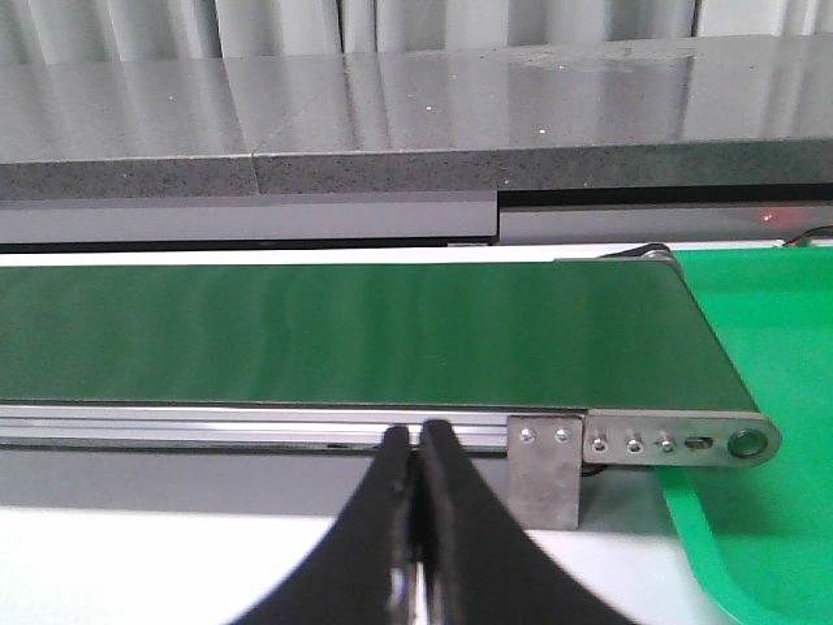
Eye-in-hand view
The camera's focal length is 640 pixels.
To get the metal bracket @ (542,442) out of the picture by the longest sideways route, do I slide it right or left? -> left
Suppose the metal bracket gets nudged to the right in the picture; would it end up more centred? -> no
